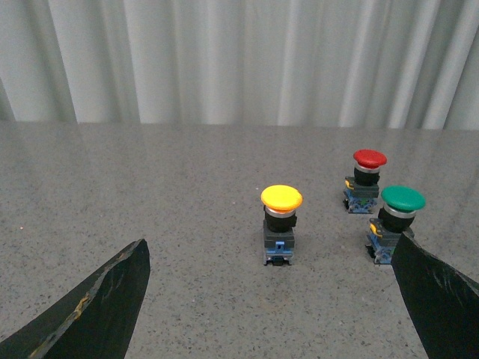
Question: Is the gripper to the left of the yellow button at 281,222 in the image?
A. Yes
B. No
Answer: A

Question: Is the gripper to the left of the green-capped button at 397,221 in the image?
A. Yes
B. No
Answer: A

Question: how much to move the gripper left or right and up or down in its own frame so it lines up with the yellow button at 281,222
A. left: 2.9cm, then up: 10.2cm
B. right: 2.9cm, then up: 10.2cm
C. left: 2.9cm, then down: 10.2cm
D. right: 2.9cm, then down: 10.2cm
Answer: D

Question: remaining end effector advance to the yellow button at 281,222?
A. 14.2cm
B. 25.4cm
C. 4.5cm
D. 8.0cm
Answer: A

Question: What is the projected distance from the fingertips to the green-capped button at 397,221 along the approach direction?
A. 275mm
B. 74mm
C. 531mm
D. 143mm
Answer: D

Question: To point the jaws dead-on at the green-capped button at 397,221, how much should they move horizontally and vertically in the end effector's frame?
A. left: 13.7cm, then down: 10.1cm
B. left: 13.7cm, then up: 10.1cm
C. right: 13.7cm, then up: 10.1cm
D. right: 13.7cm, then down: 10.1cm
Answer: D

